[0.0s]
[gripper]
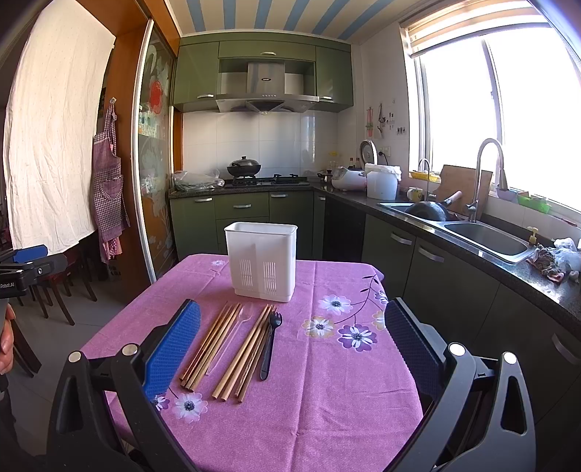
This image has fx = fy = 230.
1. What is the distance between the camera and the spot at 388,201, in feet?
4.2
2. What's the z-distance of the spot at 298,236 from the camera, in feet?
6.9
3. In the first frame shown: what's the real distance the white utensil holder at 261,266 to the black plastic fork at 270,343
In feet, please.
0.5
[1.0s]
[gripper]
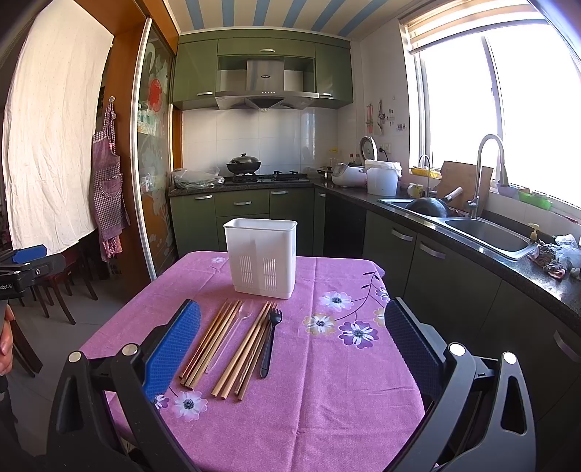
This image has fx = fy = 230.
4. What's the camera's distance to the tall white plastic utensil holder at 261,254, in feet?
1.5
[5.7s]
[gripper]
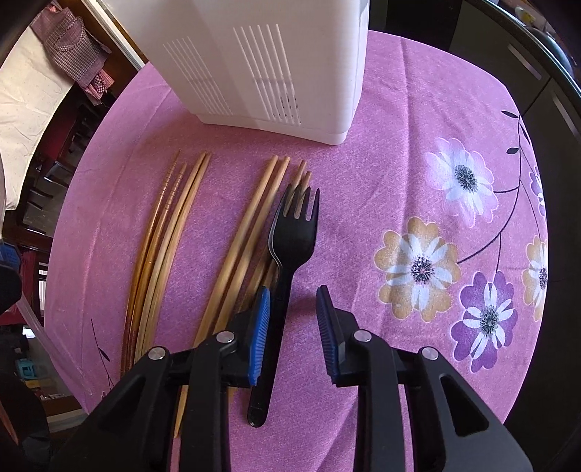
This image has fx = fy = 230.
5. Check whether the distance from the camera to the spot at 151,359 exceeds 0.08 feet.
Yes
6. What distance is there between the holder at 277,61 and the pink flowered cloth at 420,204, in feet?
0.4
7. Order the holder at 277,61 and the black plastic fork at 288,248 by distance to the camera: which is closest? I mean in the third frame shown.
holder
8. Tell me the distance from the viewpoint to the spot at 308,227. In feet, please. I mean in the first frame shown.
6.8
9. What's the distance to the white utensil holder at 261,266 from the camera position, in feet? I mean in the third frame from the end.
1.5
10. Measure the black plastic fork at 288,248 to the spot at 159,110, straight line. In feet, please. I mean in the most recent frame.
0.7
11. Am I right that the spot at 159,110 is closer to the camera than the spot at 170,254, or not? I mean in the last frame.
No
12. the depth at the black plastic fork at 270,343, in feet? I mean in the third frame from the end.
1.2
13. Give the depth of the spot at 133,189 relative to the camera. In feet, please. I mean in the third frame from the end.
3.7
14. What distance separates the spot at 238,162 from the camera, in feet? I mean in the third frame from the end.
6.3
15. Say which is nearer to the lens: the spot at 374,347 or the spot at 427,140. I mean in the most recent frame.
spot at 374,347
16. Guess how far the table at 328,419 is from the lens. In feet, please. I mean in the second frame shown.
0.7
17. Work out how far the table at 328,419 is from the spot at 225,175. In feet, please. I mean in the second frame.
7.6
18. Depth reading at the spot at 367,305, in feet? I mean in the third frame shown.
0.4
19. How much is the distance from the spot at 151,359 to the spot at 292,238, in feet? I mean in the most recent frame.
0.3
